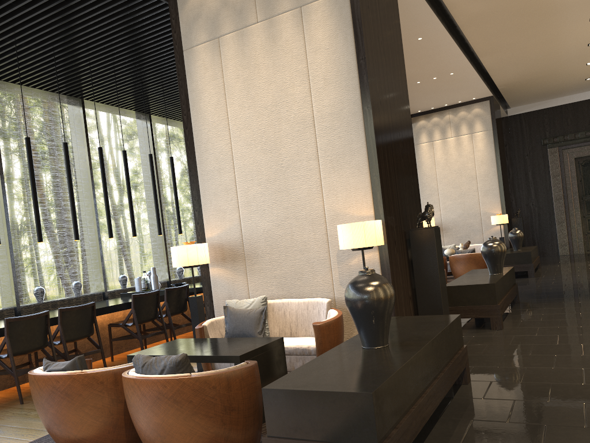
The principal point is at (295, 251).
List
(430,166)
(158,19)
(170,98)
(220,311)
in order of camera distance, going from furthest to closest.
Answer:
1. (430,166)
2. (170,98)
3. (158,19)
4. (220,311)

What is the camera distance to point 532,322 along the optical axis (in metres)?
5.80

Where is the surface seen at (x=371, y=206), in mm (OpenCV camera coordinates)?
(685, -400, 4540)

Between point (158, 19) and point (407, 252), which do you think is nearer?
point (407, 252)

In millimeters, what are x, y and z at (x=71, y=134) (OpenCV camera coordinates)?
(-3685, -1930, 8419)

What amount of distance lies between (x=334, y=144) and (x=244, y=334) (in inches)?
75.4

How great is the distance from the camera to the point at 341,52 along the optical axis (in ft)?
15.0

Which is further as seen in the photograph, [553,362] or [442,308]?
[442,308]

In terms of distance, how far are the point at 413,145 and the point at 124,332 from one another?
4.55 m

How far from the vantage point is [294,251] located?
4949 millimetres

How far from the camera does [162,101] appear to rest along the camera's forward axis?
891cm

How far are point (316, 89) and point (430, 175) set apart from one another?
29.5ft

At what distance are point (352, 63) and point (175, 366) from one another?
10.3ft

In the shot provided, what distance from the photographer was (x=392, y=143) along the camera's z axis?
4866 millimetres

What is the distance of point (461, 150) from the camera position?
499 inches

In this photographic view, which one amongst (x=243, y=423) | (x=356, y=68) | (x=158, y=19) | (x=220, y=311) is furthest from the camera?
(x=158, y=19)

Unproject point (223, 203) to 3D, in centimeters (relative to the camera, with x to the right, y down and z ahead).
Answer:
(-74, -50, 532)

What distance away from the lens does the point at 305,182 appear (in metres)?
4.84

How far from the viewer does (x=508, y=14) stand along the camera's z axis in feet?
26.2

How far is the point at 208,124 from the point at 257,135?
62 centimetres

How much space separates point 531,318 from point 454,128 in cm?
782

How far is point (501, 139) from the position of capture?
42.3ft

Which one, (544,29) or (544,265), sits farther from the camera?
(544,265)
